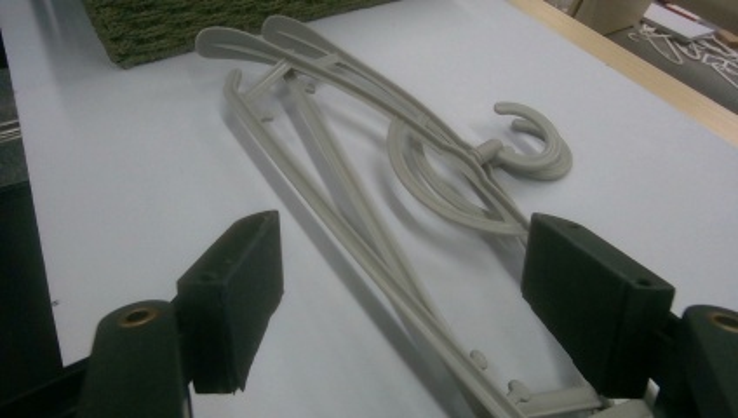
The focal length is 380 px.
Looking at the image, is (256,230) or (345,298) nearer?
(256,230)

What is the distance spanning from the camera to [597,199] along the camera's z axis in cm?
27.7

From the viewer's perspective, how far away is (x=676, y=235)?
26.2 cm

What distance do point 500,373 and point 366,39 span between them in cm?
32.3

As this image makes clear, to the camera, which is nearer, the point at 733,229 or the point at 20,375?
the point at 20,375

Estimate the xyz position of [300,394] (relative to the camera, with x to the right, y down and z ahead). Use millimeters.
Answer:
(-33, 90, 184)

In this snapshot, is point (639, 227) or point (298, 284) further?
point (639, 227)

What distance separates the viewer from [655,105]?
355 mm

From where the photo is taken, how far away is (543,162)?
28.4 cm

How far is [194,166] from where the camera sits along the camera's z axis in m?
0.263

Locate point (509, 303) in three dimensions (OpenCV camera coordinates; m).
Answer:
(0.082, 0.056, 0.221)

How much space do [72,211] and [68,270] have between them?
0.142ft

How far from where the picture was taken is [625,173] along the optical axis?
29.7 centimetres

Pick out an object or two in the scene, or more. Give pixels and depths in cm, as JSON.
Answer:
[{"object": "table", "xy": [383, 175], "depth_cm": 27.3}]

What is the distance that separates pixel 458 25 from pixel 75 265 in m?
0.407

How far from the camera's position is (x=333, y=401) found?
0.183m

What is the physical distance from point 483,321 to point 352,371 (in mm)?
78

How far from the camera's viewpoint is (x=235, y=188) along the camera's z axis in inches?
10.04
